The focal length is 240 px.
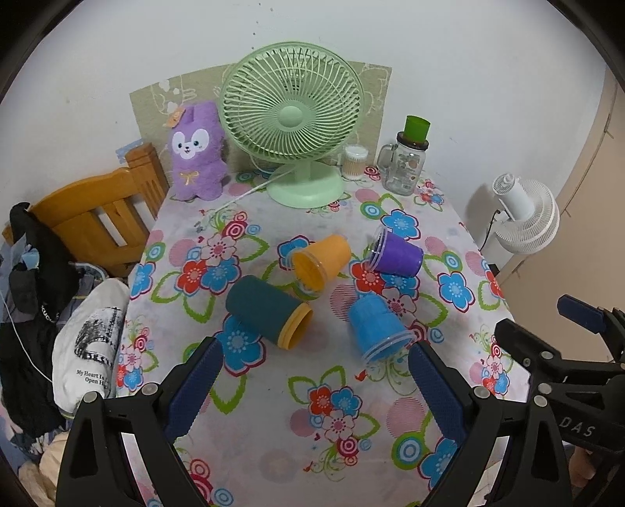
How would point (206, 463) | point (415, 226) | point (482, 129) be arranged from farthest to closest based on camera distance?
1. point (482, 129)
2. point (415, 226)
3. point (206, 463)

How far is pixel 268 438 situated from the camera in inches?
9.68

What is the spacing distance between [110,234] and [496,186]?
4.275ft

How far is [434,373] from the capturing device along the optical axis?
0.084m

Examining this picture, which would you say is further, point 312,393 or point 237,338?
point 237,338

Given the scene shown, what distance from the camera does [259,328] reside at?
0.968 feet

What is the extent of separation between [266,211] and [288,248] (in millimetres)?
115

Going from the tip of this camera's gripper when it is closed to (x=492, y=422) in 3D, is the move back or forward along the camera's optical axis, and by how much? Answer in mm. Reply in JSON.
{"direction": "back", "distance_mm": 81}

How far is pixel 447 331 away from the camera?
336 mm

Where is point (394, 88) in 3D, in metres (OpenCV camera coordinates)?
(0.191, -0.439, 0.428)

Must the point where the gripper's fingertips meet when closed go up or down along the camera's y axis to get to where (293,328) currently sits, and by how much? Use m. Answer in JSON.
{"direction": "down", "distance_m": 0.034}

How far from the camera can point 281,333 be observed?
280 millimetres

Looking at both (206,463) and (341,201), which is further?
(341,201)

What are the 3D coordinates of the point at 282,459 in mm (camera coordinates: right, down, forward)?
(-40, 235, 231)

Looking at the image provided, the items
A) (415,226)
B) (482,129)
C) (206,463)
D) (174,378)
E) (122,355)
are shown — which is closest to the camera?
(174,378)

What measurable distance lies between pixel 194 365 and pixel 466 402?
0.347ft

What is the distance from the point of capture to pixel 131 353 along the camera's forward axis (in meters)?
0.288

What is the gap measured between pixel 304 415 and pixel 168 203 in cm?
54.0

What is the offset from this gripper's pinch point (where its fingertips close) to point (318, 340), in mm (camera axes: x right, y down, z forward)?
(5, 62, 198)

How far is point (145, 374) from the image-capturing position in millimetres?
274

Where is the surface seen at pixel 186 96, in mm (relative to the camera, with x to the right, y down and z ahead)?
(-284, -388, 366)

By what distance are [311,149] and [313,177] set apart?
0.541ft

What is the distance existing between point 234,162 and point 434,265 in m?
0.523

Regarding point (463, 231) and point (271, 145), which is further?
point (463, 231)

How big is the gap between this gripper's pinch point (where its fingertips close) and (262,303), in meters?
0.182

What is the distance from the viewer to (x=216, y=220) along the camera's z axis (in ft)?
1.510

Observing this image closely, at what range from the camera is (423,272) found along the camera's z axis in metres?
0.401
